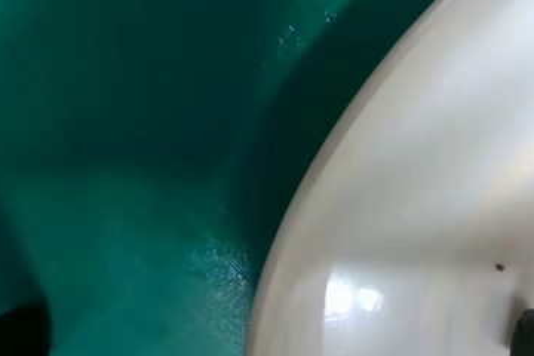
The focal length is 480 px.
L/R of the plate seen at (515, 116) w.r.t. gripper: right
